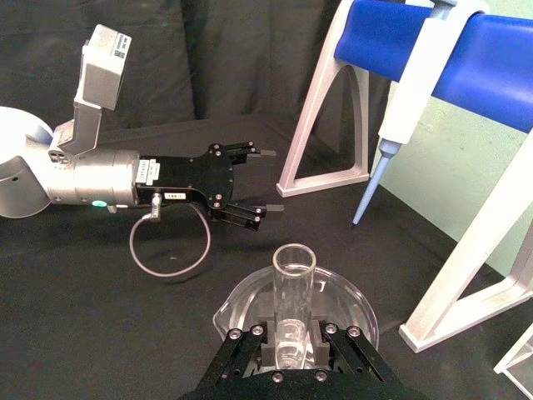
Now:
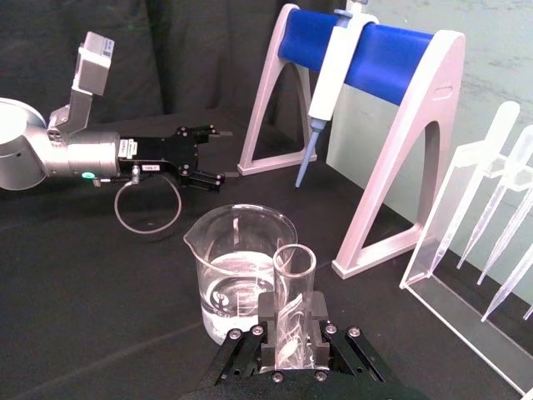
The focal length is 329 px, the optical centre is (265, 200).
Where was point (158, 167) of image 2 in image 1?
[184, 196]
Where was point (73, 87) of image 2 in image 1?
[77, 99]
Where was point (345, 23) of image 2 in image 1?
[444, 14]
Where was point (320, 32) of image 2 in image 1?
[392, 28]
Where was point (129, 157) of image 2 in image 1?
[149, 183]
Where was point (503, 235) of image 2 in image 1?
out of view
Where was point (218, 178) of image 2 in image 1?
[258, 213]
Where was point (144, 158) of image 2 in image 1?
[167, 185]
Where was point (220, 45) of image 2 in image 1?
[259, 44]
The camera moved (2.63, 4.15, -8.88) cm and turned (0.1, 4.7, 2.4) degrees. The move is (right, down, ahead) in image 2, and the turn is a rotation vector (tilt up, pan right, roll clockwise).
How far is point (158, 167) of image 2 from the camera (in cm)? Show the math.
Match in image 1: (184, 196)
Lens distortion: small
Corrected for the turn = (184, 196) rotated by (-0.1, -4.7, -2.4) degrees = (155, 201)
Disparity in y = 201 - 167 = 34 px
Pixels from centre = 201 - 200 = 1 px
Depth = (focal length * move down - pixels from centre * move ahead) / disparity = (329 * 4.15 - 1 * (-8.88)) / 34 = (1365.35 - (-8.88)) / 34 = 1374.23 / 34 = 40.4 cm
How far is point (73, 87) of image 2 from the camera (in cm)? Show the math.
Match in image 1: (77, 99)
Lens distortion: small
Corrected for the turn = (77, 99) rotated by (-0.1, -4.7, -2.4) degrees = (35, 103)
Disparity in x = 35 - 73 = -38 px
Pixels from centre = 35 - 265 = -230 px
Depth = (focal length * move right - pixels from centre * move ahead) / disparity = (329 * 2.63 - (-230) * (-8.88)) / (-38) = (865.27 - 2042.4) / (-38) = -1177.13 / (-38) = 31.0 cm
